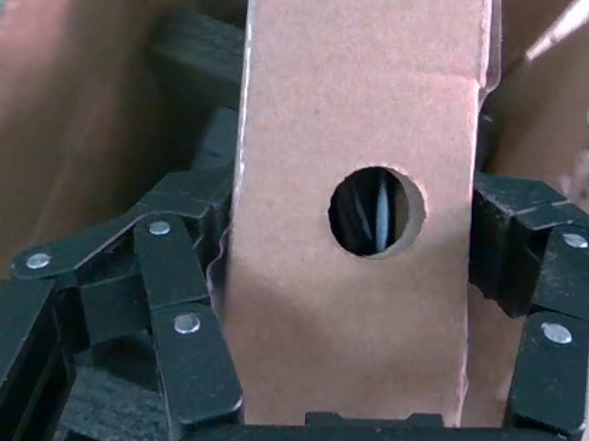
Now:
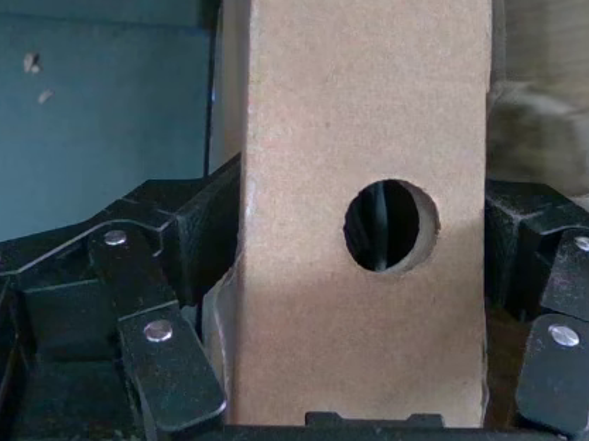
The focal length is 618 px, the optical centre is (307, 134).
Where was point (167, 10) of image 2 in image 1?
hidden
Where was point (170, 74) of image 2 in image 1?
hidden
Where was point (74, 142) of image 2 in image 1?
hidden
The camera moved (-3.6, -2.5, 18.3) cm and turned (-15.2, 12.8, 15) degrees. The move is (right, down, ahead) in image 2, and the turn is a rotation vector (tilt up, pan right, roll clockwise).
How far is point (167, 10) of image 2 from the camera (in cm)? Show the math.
Same point in image 1: hidden, so can't triangulate
Depth by eye ≈ 31.7 cm
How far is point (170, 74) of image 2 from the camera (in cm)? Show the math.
Same point in image 1: hidden, so can't triangulate
Depth by eye ≈ 33.2 cm
